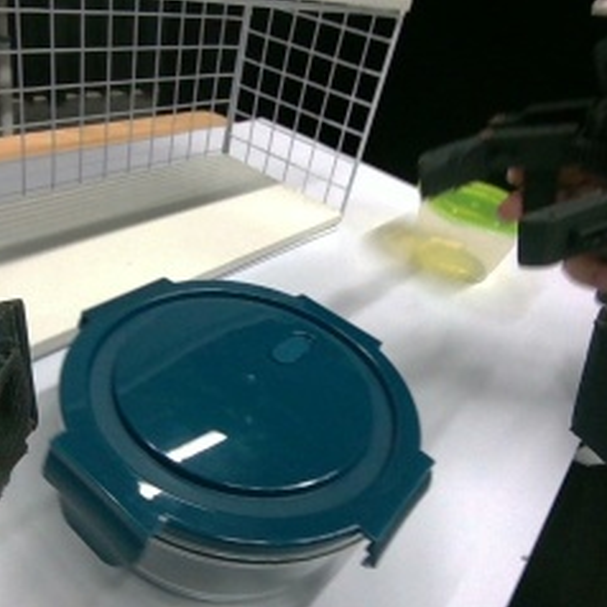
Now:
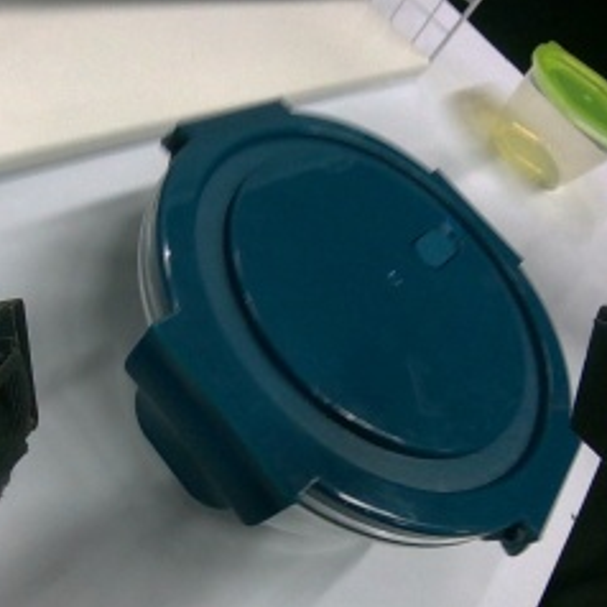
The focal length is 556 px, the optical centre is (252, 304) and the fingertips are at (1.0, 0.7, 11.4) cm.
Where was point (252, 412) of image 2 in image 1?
[120, 480]
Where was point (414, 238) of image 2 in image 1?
[272, 346]
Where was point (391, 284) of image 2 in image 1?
[247, 381]
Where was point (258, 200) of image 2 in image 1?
[138, 348]
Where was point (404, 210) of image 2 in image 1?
[264, 328]
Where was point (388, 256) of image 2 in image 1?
[246, 363]
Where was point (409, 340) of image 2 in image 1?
[259, 415]
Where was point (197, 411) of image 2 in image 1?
[83, 487]
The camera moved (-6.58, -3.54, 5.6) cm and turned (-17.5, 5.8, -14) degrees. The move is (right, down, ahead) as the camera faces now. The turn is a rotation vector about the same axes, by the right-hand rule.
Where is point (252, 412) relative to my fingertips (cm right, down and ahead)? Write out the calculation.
Same point in image 1: (120, 480)
Lens distortion: small
With the camera's turn undone = (120, 480) rotated by (17.5, -5.8, 14) degrees = (47, 266)
Shift in x = 47 - 252 = -205 px
Pixels from centre = 47 - 252 = -205 px
Depth = (focal length * move right - pixels from centre * move ahead) / shift = (556 * (-6.58) - (-205) * 5.6) / (-205) = (-3658.48 - (-1148)) / (-205) = -2510.48 / (-205) = 12.2 cm
Right of the camera = (x - centre x) * depth / focal length = (252 - 252) * 12.2 / 556 = 0.0 cm
Down from the camera = (y - centre y) * depth / focal length = (412 - 304) * 12.2 / 556 = 2.4 cm
Offset = (right, down, depth) - fingertips = (0.0, 2.4, 12.2) - (1.0, 0.7, 11.4) = (-1.0, 1.7, 0.8) cm
Would the fingertips close on that exact spot? no
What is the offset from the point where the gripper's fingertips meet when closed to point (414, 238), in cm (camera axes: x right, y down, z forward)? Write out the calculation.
Same point in image 1: (272, 346)
Lens distortion: small
With the camera's turn undone = (272, 346) rotated by (17.5, -5.8, 14) degrees = (226, 172)
Shift in x = 226 - 414 = -188 px
Pixels from centre = 226 - 252 = -26 px
Depth = (focal length * move right - pixels from centre * move ahead) / shift = (556 * (-6.58) - (-26) * 5.6) / (-188) = (-3658.48 - (-145.6)) / (-188) = -3512.88 / (-188) = 18.7 cm
Right of the camera = (x - centre x) * depth / focal length = (414 - 252) * 18.7 / 556 = 5.4 cm
Down from the camera = (y - centre y) * depth / focal length = (238 - 304) * 18.7 / 556 = -2.2 cm
Offset = (right, down, depth) - fingertips = (5.4, -2.2, 18.7) - (1.0, 0.7, 11.4) = (4.4, -2.9, 7.3) cm
Would the fingertips close on that exact spot? no
